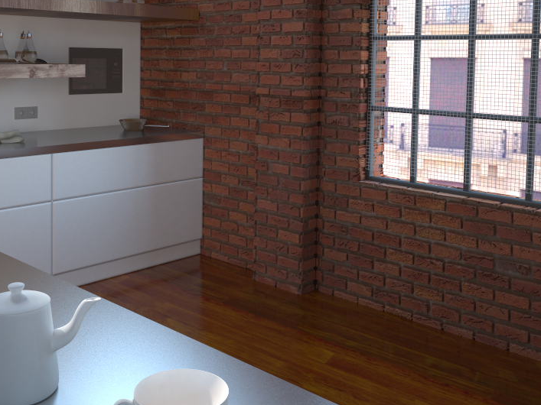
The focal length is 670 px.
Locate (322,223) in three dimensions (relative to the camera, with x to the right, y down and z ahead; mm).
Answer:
(305, 118, 4057)

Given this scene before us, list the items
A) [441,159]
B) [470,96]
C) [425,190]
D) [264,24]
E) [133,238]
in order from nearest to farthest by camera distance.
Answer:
1. [470,96]
2. [425,190]
3. [264,24]
4. [133,238]
5. [441,159]

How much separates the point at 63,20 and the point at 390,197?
250 cm

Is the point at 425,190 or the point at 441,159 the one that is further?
the point at 441,159

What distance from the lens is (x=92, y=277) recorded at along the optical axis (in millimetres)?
4157

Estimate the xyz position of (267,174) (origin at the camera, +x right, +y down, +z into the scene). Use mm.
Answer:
(-19, -171, 4121)

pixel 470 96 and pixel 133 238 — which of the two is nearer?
pixel 470 96

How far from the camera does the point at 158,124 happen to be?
494cm

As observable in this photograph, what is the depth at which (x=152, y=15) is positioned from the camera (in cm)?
419

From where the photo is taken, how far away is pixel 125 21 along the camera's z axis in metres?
4.80

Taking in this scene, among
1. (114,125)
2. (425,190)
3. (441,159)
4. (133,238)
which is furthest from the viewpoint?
(441,159)

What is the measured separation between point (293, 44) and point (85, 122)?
1.74 meters

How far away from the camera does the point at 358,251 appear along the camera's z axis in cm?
393

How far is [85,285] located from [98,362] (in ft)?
10.3

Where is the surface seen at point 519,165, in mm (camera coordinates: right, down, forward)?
(2421, -372, 6719)

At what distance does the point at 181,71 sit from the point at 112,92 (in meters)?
0.56

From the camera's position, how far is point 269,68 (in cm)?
398

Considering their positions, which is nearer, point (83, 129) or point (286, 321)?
point (286, 321)

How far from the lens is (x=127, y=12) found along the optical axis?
4.04 meters

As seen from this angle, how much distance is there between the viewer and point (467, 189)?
350 centimetres

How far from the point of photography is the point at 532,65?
10.4 ft

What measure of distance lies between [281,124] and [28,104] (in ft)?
5.65

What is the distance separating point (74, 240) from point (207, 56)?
4.92 feet
